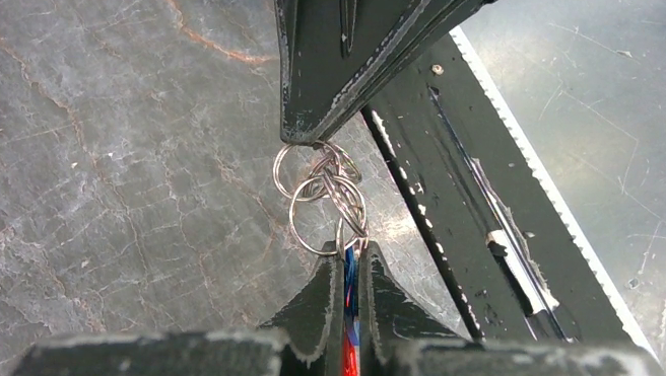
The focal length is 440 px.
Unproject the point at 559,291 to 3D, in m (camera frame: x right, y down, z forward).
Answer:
(0.176, 0.080, 0.327)

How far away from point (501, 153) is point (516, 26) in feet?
0.520

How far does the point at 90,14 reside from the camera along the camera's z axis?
1.218ft

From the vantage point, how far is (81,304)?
281 mm

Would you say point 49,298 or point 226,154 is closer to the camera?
point 49,298

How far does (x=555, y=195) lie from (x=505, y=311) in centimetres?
11.7

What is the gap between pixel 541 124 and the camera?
0.395m

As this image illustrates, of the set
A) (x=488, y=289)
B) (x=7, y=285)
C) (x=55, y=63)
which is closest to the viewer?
(x=7, y=285)

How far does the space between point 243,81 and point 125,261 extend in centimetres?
16.6

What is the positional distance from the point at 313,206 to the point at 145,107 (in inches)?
5.85

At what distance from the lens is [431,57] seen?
40.6 centimetres

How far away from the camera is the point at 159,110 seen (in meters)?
0.345

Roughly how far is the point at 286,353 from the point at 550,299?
0.341m

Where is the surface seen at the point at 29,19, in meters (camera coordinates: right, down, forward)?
(-0.238, -0.133, 0.361)

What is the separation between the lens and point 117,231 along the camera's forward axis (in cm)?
30.2

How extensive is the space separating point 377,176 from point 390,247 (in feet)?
0.193

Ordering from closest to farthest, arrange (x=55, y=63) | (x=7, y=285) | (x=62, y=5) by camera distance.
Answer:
(x=7, y=285) < (x=55, y=63) < (x=62, y=5)

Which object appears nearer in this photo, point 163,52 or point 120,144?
point 120,144

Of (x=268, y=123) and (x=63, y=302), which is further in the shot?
(x=268, y=123)

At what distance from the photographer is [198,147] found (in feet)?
1.104

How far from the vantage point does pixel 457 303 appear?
0.321m

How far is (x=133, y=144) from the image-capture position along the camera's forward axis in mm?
330

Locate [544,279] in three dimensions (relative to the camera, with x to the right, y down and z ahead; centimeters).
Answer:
(16.5, 7.1, 33.0)
